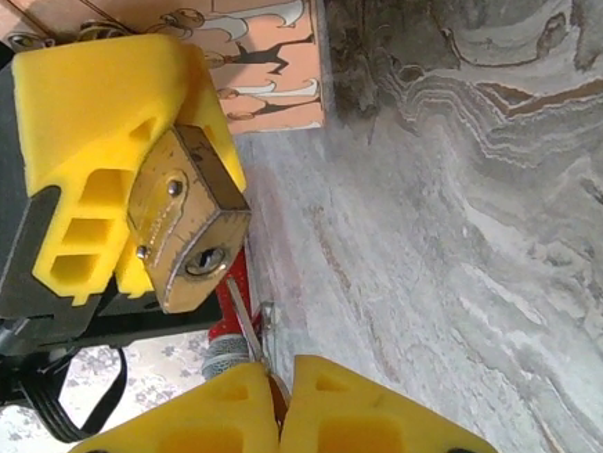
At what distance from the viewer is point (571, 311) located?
114mm

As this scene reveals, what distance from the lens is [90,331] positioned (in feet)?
0.49

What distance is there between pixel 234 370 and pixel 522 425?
3.15 inches

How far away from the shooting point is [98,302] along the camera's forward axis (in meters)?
0.14

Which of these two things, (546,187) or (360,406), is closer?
(360,406)

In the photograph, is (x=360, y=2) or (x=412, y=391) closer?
(x=412, y=391)

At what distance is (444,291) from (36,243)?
0.367ft

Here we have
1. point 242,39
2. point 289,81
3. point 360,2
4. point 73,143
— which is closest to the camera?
point 73,143

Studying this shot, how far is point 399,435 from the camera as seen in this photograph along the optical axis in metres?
0.07

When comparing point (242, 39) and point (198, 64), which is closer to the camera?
point (198, 64)

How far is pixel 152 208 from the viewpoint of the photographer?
0.11 meters

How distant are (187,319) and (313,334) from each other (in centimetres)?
14.5

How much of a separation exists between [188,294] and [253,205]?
0.37 m

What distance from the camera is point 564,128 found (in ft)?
0.36

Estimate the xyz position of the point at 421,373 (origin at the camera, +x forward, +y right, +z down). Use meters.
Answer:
(0.182, 0.039, 0.048)

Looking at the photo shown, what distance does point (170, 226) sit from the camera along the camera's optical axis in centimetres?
10.4

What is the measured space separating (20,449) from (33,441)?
0.056 ft

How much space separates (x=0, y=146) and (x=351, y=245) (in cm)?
15.4

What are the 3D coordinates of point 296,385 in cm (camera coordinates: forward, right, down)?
(8.3, -0.1, 2.4)

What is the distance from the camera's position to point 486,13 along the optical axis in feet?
0.44

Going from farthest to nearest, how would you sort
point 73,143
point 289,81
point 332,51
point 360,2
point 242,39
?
point 332,51 > point 360,2 > point 289,81 > point 242,39 > point 73,143

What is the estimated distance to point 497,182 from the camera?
0.442 ft

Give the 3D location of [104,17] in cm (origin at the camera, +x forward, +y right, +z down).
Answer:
(12.1, -4.6, -4.9)
